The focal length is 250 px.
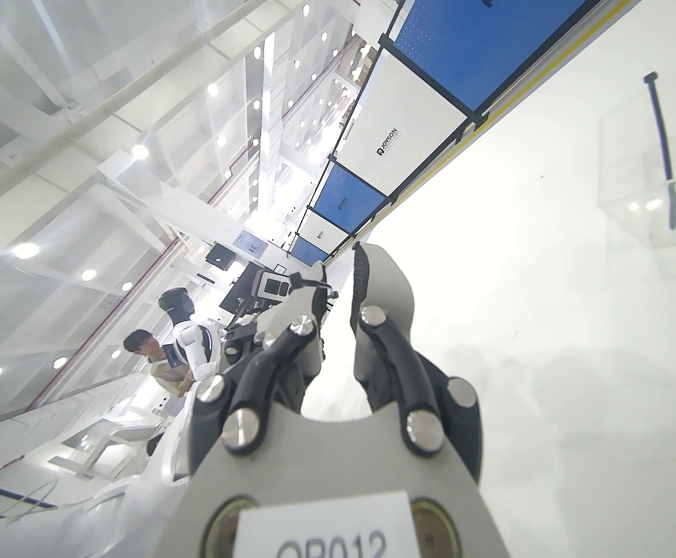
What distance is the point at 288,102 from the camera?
739.3 centimetres

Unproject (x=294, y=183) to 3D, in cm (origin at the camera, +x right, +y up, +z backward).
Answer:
(-151.1, 265.7, -757.4)

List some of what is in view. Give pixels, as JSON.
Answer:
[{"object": "clear plastic box", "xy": [632, 202]}]

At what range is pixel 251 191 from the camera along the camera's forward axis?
7.591 meters

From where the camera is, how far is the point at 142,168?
16.505ft

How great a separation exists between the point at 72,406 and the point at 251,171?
8206mm

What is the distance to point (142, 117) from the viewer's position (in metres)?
5.101

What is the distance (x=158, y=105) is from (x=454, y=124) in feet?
20.907

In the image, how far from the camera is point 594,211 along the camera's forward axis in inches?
7.17

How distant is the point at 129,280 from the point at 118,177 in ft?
11.550

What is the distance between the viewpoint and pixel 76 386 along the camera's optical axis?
6.249m

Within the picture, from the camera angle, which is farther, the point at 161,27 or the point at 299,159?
the point at 299,159

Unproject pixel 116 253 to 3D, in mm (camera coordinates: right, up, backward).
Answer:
(-6002, 334, -6180)

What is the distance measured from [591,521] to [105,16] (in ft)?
25.650

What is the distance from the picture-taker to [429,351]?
255 millimetres

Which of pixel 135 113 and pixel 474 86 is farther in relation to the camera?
pixel 135 113

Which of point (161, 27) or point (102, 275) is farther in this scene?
point (102, 275)

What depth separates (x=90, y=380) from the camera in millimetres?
6680
